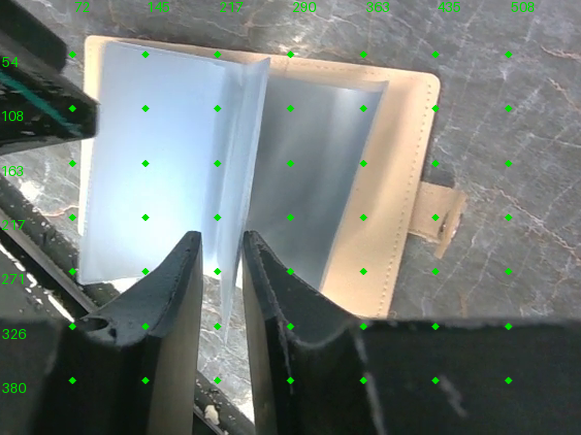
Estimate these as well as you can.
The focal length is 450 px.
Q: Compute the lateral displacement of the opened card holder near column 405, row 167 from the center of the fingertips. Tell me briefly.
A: I'd say 7.1 centimeters right.
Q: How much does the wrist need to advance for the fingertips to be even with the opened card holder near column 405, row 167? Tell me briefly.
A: The opened card holder near column 405, row 167: 3.5 centimeters.
